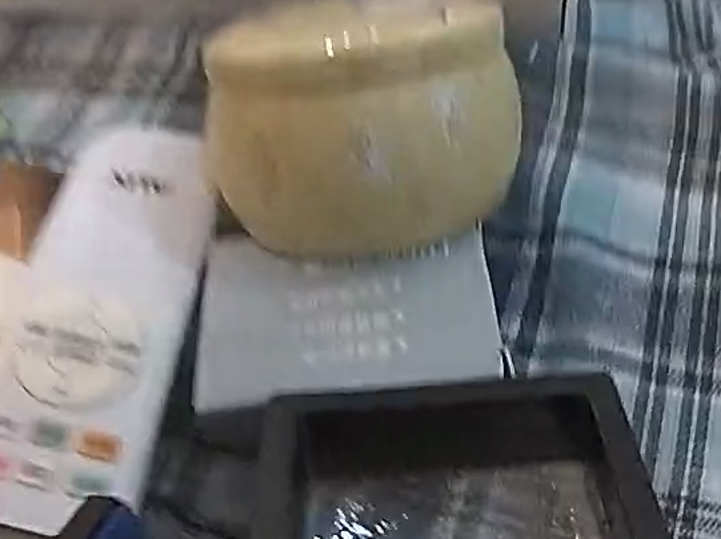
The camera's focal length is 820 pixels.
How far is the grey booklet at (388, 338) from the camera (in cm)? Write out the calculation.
True size ≈ 6.4 cm
Edges: (198, 342), (499, 337)
Size in the image = √((499 − 198)² + (342 − 337)²) = 301 px
Depth = focal length × true size ÷ size in the image = 820 × 6.4 ÷ 301 = 17.4 cm
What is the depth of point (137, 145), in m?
0.20
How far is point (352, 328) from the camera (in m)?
0.17
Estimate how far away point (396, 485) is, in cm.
16.6
